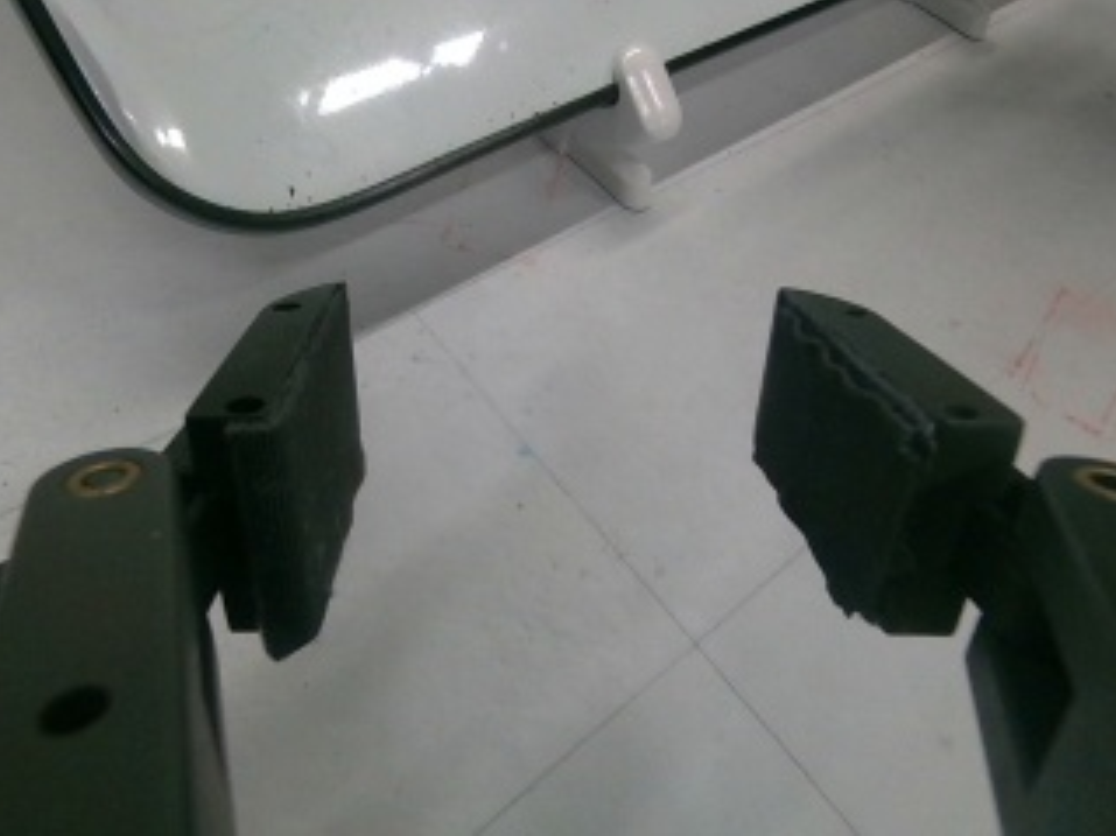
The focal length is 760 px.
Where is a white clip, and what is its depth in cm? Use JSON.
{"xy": [641, 124], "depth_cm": 17.6}
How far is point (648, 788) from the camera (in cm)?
12.8
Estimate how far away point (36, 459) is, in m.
0.145
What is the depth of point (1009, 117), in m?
0.247
